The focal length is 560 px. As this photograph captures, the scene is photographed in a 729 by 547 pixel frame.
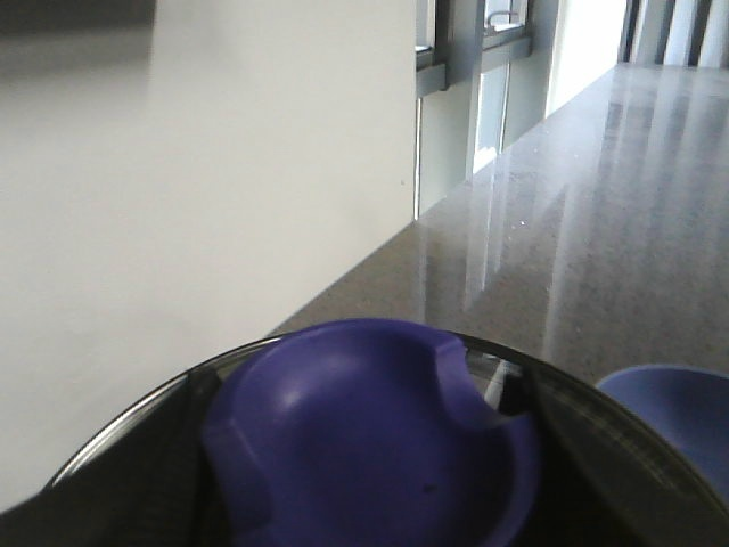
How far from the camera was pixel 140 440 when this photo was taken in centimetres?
8.4

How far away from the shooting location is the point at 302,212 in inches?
20.73

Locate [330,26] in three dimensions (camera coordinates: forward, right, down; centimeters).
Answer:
(50.2, -3.1, -19.9)

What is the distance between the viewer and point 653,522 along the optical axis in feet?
0.24

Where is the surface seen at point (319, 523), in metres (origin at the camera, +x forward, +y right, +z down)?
(0.097, -0.008, 0.047)

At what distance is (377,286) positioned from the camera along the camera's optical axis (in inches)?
23.55

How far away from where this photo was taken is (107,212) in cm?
34.8

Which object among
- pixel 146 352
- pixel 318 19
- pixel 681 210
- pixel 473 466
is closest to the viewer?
pixel 473 466

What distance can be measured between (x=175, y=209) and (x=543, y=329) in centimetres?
34.4

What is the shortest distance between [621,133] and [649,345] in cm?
73.0

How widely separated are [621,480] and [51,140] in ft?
1.05

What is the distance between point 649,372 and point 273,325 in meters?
0.32

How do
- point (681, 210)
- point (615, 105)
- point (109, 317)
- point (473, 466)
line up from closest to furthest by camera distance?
point (473, 466)
point (109, 317)
point (681, 210)
point (615, 105)

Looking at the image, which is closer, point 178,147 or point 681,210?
point 178,147

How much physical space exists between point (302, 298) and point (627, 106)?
42.98 inches

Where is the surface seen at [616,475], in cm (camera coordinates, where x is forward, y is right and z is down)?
(8.6, 3.8, 3.4)

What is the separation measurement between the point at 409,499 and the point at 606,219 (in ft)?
2.40

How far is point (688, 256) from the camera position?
0.66 metres

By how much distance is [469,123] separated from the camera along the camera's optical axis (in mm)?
1561

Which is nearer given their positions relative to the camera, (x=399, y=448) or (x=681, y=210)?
(x=399, y=448)

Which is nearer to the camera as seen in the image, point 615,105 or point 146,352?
point 146,352

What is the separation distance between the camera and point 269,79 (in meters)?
0.45

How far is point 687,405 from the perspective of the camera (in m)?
0.38
